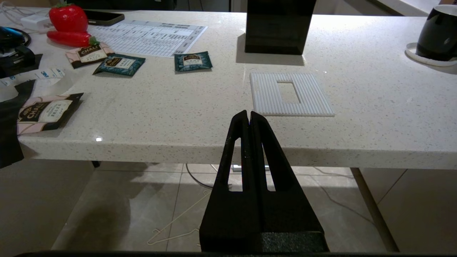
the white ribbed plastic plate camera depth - 16 in
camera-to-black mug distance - 19 in
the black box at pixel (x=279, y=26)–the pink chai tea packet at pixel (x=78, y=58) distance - 17 in
